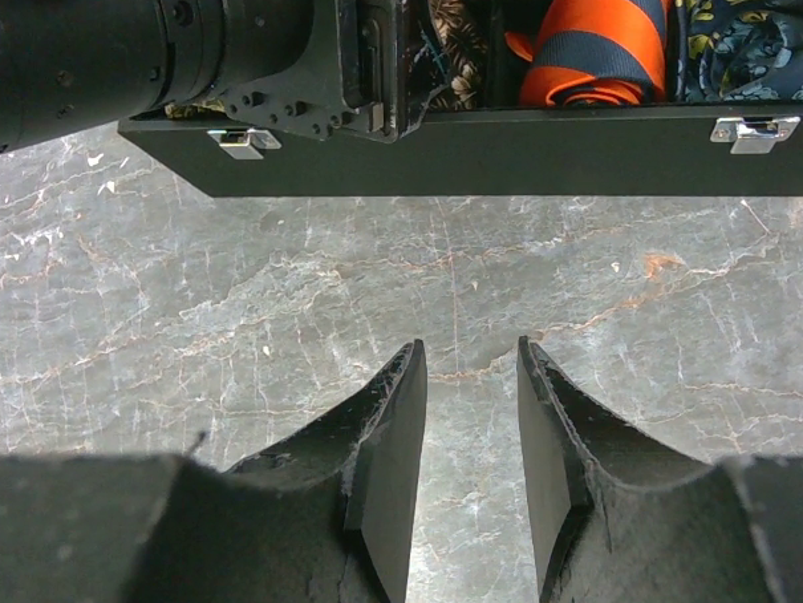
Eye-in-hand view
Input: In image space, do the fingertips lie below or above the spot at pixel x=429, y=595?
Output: above
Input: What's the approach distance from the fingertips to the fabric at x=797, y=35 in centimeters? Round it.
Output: 13 centimetres
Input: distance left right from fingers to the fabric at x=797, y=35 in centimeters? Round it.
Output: 12 centimetres to the right
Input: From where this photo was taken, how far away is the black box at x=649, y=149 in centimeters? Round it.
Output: 25 centimetres
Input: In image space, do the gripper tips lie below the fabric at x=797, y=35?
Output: yes
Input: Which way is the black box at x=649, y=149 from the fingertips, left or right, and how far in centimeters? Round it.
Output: 8 centimetres to the right
